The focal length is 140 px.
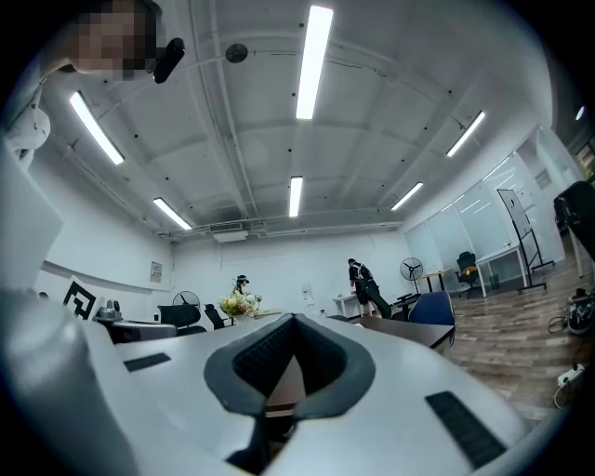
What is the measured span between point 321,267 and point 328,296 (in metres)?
0.800

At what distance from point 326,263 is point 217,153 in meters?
3.541

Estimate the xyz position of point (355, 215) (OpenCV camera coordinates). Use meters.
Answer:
(1.944, -0.955, 4.444)

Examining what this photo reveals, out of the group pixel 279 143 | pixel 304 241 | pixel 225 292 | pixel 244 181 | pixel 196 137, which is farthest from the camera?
pixel 304 241

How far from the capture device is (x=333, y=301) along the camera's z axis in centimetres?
350.0

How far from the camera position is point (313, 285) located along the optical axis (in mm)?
3614

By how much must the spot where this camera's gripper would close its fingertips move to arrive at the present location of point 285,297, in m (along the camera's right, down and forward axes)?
(-0.285, 1.307, 3.352)

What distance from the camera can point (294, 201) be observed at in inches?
102.87

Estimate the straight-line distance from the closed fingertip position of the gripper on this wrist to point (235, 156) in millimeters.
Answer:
2870

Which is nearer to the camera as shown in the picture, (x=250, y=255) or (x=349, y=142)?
(x=349, y=142)

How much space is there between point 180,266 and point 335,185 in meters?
4.978

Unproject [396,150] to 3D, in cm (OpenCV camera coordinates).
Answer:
(230.5, -218.1, 251.3)

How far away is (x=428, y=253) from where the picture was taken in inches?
130.36

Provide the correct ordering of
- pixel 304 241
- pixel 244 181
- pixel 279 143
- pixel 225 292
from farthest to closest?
pixel 304 241
pixel 225 292
pixel 244 181
pixel 279 143

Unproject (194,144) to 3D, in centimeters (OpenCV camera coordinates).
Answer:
(-166.3, -161.2, 170.0)

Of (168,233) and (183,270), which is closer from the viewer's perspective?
(168,233)

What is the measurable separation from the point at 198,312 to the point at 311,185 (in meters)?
3.419

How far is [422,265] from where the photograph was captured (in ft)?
11.491

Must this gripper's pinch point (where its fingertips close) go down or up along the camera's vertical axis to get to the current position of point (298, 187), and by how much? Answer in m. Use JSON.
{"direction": "up", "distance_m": 1.005}

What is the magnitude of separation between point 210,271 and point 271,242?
6.202 feet

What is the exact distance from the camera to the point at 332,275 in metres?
3.751

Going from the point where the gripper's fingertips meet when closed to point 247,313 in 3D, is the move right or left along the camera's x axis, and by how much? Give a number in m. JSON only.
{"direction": "left", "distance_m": 0.281}

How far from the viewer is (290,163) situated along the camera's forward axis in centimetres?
266.2

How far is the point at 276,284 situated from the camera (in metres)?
3.556

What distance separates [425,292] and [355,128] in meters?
4.733

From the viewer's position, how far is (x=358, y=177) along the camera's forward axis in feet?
10.899
